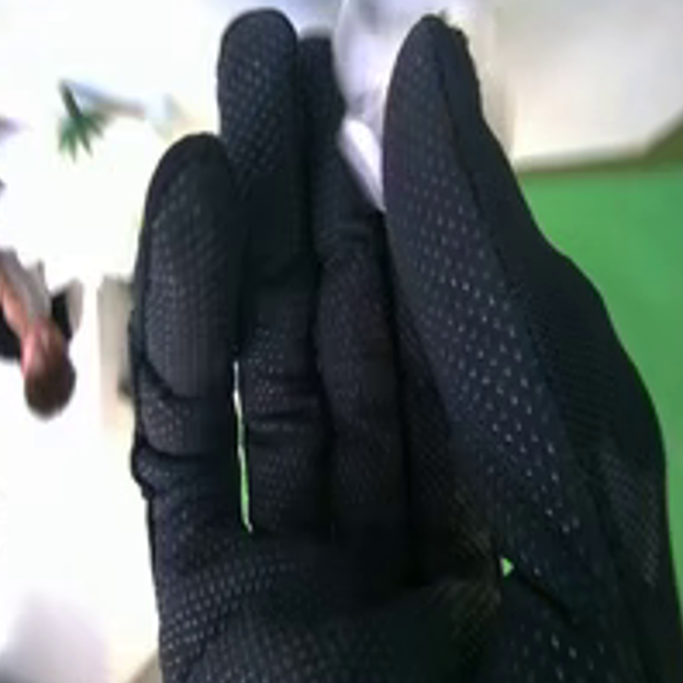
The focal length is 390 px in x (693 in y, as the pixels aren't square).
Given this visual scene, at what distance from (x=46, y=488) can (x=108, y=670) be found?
0.84 m

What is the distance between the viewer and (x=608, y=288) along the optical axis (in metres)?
0.97

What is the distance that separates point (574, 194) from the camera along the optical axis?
0.98 metres

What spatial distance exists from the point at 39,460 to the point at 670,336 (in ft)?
11.29

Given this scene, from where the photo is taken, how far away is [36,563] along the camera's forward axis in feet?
9.02

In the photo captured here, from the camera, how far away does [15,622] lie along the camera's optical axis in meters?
2.81

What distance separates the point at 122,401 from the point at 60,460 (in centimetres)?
44.2

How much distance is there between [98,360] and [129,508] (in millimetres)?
656

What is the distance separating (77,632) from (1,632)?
26.23 inches

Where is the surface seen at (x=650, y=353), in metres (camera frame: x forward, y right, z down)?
(0.954, 0.763, 0.017)

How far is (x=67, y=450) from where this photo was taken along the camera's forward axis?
8.713ft

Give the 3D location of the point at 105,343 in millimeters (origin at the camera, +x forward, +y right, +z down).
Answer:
(2655, -1619, 6)

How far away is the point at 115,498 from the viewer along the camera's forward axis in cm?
271.5

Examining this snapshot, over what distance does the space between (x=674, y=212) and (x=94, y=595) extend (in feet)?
10.66

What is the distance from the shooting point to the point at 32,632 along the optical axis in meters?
2.78

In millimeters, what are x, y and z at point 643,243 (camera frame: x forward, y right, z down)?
(946, 741, -136)

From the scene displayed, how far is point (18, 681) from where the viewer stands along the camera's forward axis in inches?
111.16

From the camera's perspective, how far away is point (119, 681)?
274.1cm
